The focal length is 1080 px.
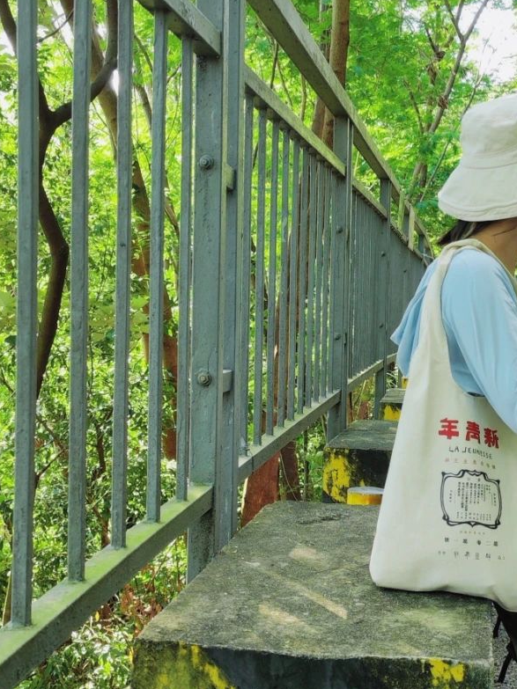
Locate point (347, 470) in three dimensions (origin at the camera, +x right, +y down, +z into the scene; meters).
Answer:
(0.38, 0.53, 4.54)

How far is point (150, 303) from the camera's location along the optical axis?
2070mm

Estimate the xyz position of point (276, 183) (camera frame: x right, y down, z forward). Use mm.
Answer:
(56, -463, 3152)

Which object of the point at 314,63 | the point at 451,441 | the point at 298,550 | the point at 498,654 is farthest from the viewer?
the point at 498,654

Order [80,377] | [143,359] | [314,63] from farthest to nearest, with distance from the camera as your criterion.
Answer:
[143,359] > [314,63] > [80,377]

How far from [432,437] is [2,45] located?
2.84 meters

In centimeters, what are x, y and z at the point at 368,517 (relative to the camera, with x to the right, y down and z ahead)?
(32, 51, 316)

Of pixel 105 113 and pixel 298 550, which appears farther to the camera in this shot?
pixel 105 113

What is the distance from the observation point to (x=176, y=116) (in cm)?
637

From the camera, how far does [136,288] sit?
5.87 metres

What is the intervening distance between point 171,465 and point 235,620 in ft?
7.69

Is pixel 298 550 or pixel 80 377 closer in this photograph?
pixel 80 377

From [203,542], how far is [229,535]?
0.43 feet

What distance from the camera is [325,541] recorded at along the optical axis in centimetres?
280

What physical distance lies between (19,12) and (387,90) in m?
12.6

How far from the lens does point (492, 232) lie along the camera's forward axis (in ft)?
7.98

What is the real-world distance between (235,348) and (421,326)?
471 millimetres

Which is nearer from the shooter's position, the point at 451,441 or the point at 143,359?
the point at 451,441

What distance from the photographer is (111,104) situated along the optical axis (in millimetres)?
6127

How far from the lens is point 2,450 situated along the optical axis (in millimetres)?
5525

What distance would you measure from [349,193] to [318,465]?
2.52 m

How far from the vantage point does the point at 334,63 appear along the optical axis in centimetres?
827

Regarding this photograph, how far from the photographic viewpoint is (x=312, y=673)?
6.27ft
